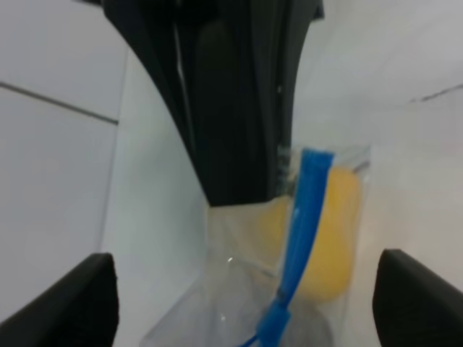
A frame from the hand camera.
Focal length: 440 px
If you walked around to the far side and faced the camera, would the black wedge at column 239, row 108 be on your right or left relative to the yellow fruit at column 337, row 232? right
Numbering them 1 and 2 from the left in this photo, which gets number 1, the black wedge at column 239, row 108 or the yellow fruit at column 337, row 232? the black wedge
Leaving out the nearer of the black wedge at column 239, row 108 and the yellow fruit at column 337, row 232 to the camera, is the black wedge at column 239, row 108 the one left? no
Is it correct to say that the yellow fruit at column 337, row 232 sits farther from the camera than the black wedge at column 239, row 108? yes
